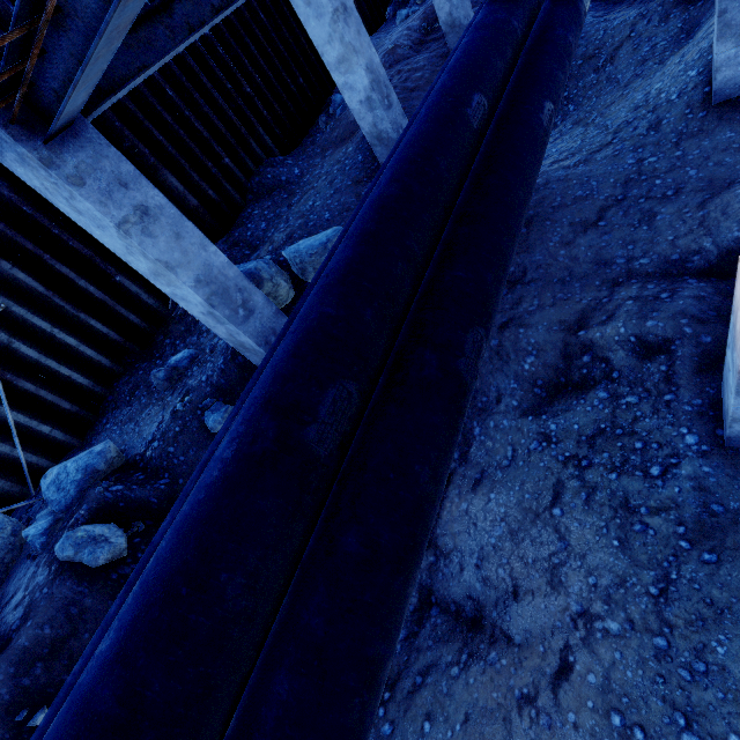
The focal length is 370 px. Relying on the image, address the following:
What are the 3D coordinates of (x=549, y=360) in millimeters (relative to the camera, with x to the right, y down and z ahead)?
(2035, -111, 4188)

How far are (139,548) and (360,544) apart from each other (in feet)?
13.6

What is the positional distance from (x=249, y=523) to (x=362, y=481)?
70 centimetres

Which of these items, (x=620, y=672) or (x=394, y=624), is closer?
(x=394, y=624)

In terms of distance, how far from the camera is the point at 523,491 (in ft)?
11.9

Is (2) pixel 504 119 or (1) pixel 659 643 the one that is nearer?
(1) pixel 659 643

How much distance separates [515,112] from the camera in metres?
3.94

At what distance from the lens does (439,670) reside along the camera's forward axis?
3.23 metres

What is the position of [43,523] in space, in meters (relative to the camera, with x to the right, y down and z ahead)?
(-4.28, 2.01, 4.85)

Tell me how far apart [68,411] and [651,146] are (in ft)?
34.2

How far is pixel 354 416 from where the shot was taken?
223 centimetres

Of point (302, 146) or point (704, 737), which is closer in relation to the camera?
point (704, 737)

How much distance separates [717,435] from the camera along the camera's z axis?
2.89 meters

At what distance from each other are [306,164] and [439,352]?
9053 mm

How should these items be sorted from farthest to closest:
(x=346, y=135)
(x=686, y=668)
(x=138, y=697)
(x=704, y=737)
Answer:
1. (x=346, y=135)
2. (x=686, y=668)
3. (x=704, y=737)
4. (x=138, y=697)

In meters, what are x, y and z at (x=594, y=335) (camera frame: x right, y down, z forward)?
(2.36, -0.36, 3.89)

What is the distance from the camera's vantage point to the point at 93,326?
7062 mm

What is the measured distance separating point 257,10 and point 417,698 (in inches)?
558

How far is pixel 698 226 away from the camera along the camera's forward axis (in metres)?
4.18

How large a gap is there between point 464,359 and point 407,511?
1.11 m

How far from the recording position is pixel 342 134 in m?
9.84

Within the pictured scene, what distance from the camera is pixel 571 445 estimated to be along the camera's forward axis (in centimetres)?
360

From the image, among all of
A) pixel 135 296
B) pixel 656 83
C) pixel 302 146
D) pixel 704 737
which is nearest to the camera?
pixel 704 737
